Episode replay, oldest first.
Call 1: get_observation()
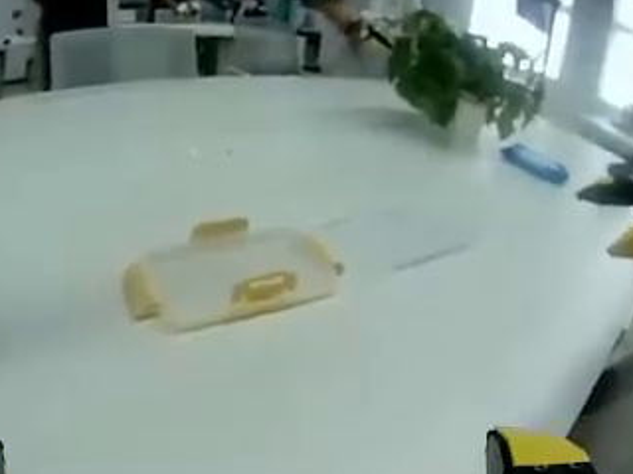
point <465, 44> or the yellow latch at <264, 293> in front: The yellow latch at <264, 293>.
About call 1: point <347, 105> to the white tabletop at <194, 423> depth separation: 834 mm.
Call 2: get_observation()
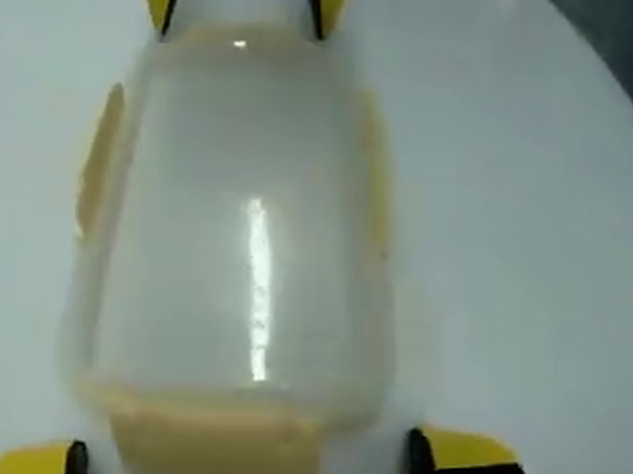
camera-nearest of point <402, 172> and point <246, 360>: Point <246, 360>.
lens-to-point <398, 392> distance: 133 mm.
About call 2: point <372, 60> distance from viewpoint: 215 mm.
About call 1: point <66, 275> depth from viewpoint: 338 mm.
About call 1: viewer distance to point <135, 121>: 735 mm.
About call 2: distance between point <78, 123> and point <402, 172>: 151 mm.
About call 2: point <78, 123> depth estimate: 170 mm.
